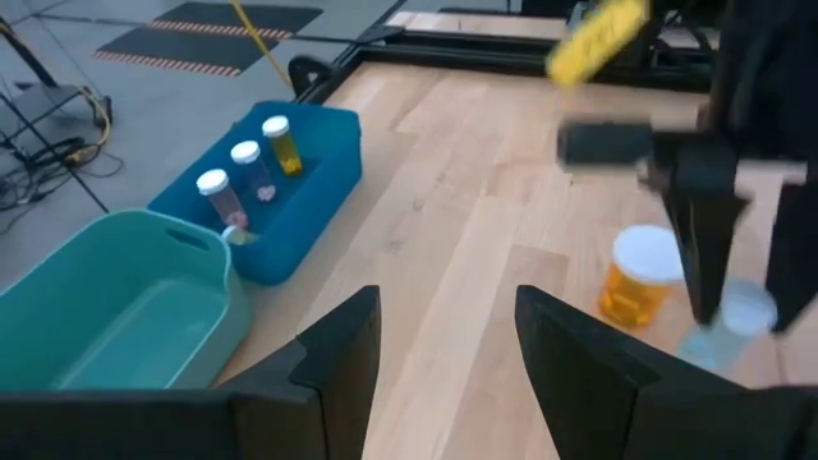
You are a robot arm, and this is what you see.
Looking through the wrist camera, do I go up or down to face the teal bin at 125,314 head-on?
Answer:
down
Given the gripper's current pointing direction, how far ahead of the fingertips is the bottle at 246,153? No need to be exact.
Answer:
12 inches
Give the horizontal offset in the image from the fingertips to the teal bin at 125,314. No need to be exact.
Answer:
left by 10 inches
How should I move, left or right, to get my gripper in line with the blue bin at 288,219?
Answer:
left
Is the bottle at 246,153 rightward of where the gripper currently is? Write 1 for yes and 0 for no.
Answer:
0
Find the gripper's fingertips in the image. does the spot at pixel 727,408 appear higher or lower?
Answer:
lower
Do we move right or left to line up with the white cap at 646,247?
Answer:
right
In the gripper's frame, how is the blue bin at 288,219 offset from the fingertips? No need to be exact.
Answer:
left by 4 inches, down by 2 inches, forward by 9 inches
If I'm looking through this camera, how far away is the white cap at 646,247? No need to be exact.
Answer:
10 inches
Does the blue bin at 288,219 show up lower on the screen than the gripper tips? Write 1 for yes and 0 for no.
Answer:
0
